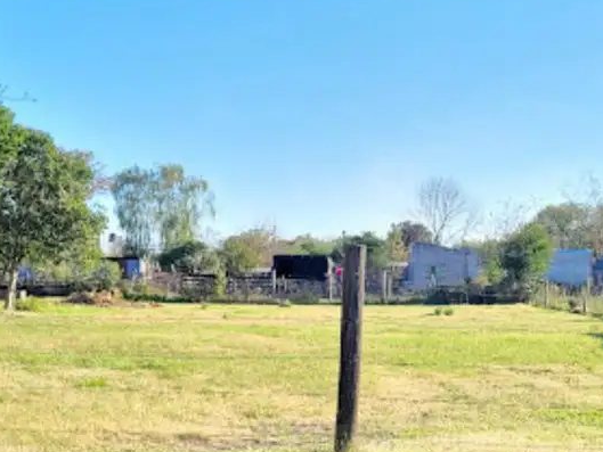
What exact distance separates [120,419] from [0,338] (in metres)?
9.83

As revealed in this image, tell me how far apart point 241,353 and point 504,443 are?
8.86 m

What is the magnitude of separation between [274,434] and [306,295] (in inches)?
1444

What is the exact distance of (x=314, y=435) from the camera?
24.8ft

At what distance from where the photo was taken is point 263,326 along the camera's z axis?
76.0 feet

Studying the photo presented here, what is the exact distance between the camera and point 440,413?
891cm

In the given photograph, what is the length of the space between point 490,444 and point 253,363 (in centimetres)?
718

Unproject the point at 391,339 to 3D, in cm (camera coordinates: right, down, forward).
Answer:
(222, 280, 1912)

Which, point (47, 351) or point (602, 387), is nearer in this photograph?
point (602, 387)

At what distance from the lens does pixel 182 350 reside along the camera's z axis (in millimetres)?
15541

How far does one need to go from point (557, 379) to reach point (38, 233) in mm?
23220

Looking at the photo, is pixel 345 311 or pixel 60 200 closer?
pixel 345 311

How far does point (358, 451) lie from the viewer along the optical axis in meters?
6.21

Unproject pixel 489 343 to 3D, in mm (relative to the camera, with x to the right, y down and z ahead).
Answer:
(4353, 2718, 17867)

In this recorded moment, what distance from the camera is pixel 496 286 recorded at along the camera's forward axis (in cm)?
4441

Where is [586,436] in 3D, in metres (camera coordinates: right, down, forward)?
(2.73, 2.02, 7.30)

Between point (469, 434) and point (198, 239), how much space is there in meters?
53.3

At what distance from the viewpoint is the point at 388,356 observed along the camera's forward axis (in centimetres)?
1513

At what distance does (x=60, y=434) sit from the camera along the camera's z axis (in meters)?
7.18

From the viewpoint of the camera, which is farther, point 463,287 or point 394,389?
point 463,287

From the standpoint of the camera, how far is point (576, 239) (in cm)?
6760

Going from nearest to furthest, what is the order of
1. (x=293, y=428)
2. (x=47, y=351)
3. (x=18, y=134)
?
(x=293, y=428) < (x=47, y=351) < (x=18, y=134)

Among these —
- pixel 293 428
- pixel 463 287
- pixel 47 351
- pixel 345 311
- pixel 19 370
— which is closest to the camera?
pixel 345 311
